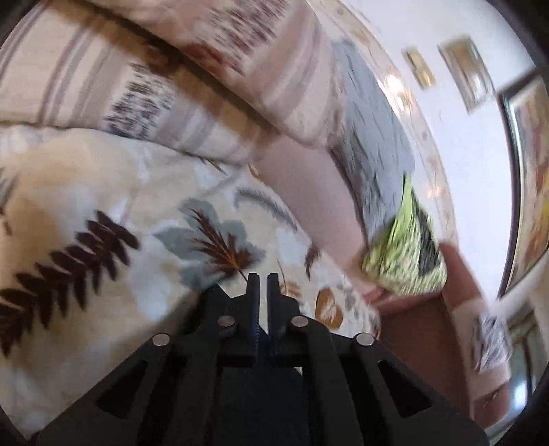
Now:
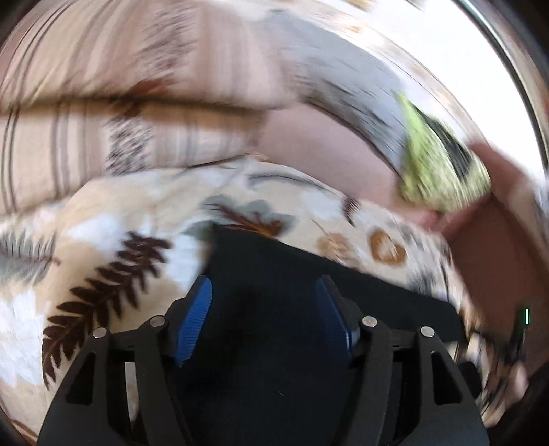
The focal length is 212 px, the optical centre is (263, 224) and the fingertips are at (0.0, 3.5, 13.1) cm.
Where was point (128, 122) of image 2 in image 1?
[152, 78]
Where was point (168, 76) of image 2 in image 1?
[230, 57]
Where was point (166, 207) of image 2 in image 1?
[147, 194]
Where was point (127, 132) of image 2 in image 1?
[145, 89]
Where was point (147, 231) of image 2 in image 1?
[118, 216]
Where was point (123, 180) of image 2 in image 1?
[115, 145]
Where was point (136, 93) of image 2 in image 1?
[182, 52]
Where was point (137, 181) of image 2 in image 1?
[130, 151]
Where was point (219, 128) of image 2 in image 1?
[236, 132]
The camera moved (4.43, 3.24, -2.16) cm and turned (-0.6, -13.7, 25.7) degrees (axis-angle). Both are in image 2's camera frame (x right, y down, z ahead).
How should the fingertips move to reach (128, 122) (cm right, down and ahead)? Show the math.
Match in image 1: (152, 78)
Lens distortion: significant, but it mostly cancels in the depth
Corrected for the turn = (152, 78) rotated by (0.6, 13.7, -25.7) degrees = (163, 137)
Parallax in x = 163 - 128 = 35 px
Pixels from centre = 163 - 263 = -100 px
Depth = (focal length * move right - pixels from centre * move ahead) / parallax = (212 * 4.43 - (-100) * (-2.16)) / 35 = (939.16 - 216) / 35 = 723.16 / 35 = 20.7 cm
Right of the camera ≈ -17.2 cm
Down from the camera ≈ -13.0 cm
Offset = (right, down, depth) - fingertips = (-17.2, -13.0, 20.7) - (0.0, 3.5, 13.1) = (-17.2, -16.5, 7.6) cm
Between the fingers? no
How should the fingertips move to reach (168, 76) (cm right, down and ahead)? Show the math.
Match in image 1: (230, 57)
Lens distortion: too large to triangulate
Depth by eye ≈ 16.8 cm
Right of the camera ≈ -10.1 cm
Down from the camera ≈ -15.7 cm
Offset = (right, down, depth) - fingertips = (-10.1, -15.7, 16.8) - (0.0, 3.5, 13.1) = (-10.1, -19.2, 3.7) cm
Between the fingers? no
